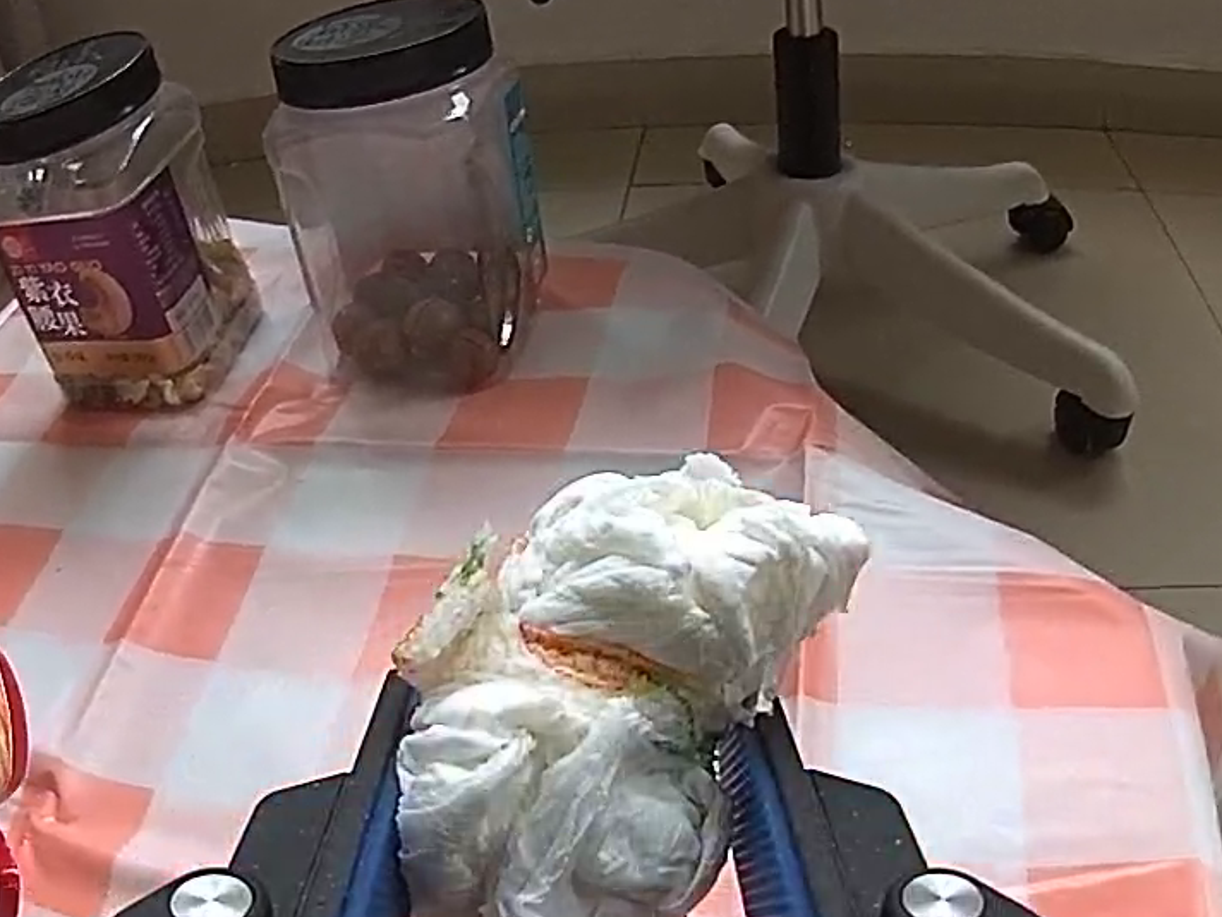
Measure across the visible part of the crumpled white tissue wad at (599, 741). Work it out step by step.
Real size ≈ 3.7 cm
Opposite edges: (400, 646), (723, 800)
Size in the image = sqrt((723 - 400)^2 + (800 - 646)^2) = 358 px
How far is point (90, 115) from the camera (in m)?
0.40
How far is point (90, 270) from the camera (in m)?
0.44
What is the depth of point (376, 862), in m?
0.09
